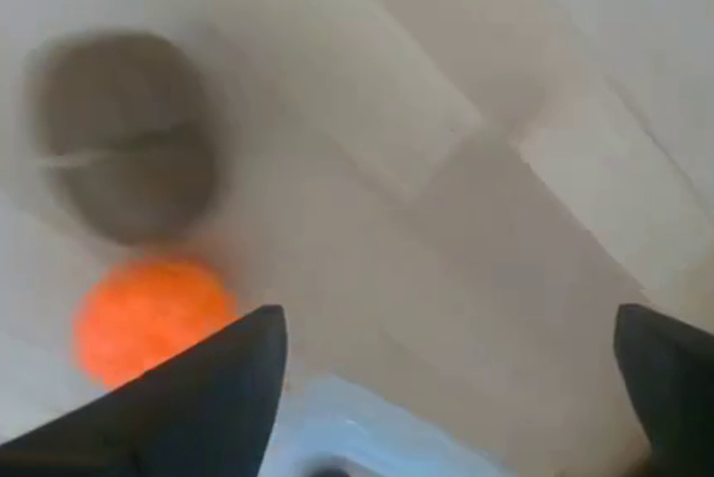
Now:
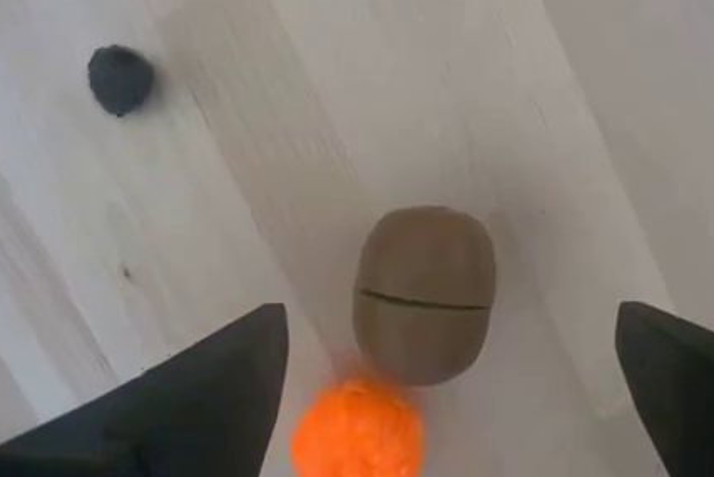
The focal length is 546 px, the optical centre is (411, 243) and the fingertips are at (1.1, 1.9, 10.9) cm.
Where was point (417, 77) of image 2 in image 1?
out of view
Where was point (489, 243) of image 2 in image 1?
[178, 54]
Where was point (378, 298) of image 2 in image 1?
[68, 162]
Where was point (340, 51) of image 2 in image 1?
out of view
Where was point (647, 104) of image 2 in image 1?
out of view
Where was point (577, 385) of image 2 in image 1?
[363, 173]
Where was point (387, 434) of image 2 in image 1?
[167, 303]
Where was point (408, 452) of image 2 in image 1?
[198, 309]
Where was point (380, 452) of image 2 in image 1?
[166, 323]
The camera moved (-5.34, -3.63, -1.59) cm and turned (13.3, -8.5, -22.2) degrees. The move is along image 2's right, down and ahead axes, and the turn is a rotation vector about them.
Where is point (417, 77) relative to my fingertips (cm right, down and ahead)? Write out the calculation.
Match in image 1: out of view, so can't triangulate
Depth by eye ≈ 21.2 cm
Right of the camera = (x - centre x) · depth / focal length = (417 - 411) · 21.2 / 546 = 0.2 cm
Down from the camera = (y - centre y) · depth / focal length = (77 - 243) · 21.2 / 546 = -6.4 cm
From the fingertips = (right, down, depth) - fingertips = (0.2, -6.4, 21.2) - (1.1, 1.9, 10.9) = (-0.9, -8.3, 10.3) cm
Between the fingers? no
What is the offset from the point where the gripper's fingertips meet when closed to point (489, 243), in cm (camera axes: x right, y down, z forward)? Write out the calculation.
Match in image 1: (178, 54)
Lens distortion: small
Without the rotation = (178, 54) rotated by (-13.3, 8.5, 22.2) degrees = (334, 139)
Disparity in x = 334 - 489 = -155 px
Pixels from centre = 334 - 411 = -77 px
Depth = (focal length · move right - pixels from centre · move ahead) / disparity = (546 · (-5.34) - (-77) · (-1.59)) / (-155) = (-2915.64 - 122.43) / (-155) = -3038.07 / (-155) = 19.6 cm
Right of the camera = (x - centre x) · depth / focal length = (489 - 411) · 19.6 / 546 = 2.8 cm
Down from the camera = (y - centre y) · depth / focal length = (243 - 243) · 19.6 / 546 = 0.0 cm
From the fingertips = (right, down, depth) - fingertips = (2.8, 0.0, 19.6) - (1.1, 1.9, 10.9) = (1.7, -1.9, 8.7) cm
Between the fingers? no
